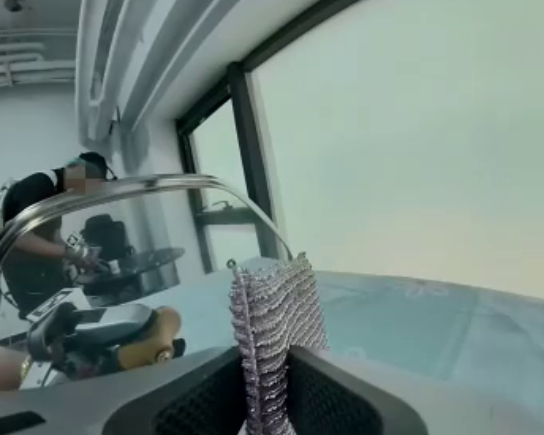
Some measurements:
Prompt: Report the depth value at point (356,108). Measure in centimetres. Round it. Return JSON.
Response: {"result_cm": 92}

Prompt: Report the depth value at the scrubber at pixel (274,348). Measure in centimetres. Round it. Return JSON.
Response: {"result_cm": 9}

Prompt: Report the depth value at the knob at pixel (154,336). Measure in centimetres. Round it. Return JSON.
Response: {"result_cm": 18}

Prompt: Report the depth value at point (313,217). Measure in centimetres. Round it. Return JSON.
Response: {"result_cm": 122}

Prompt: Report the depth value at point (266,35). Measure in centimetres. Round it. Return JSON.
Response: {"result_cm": 107}

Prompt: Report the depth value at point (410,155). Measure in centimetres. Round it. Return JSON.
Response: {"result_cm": 80}

